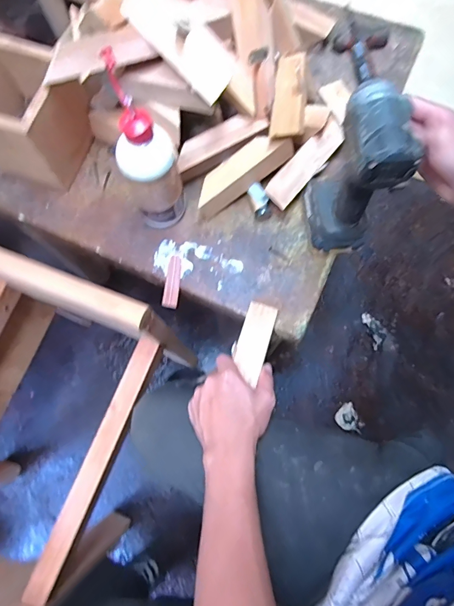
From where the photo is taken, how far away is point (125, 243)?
581 millimetres

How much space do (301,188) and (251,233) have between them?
0.329 feet

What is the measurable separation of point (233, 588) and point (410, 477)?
24.6 centimetres

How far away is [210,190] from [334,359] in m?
0.669

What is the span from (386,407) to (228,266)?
698 millimetres

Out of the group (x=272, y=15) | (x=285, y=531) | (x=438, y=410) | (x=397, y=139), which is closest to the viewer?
(x=397, y=139)

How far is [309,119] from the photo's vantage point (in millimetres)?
551

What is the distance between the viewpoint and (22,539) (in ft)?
3.153

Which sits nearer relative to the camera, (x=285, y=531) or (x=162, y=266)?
(x=285, y=531)

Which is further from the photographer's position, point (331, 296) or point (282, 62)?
point (331, 296)

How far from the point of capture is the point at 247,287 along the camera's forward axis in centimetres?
55.6

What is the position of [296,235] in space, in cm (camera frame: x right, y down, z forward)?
(10.6, -10.3, 57.5)

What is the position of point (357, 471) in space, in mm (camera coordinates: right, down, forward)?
(148, 191, 428)

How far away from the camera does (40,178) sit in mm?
587

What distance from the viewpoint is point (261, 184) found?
1.920 feet

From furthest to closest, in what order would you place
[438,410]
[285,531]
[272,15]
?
[438,410]
[272,15]
[285,531]

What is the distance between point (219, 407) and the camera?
1.416ft

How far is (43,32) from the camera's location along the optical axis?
4.296 feet

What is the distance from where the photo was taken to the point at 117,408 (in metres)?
0.593

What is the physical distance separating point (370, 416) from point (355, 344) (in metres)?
0.195

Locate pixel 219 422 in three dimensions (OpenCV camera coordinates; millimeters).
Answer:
(-8, 134, 420)

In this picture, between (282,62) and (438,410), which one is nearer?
(282,62)

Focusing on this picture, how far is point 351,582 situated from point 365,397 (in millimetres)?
678
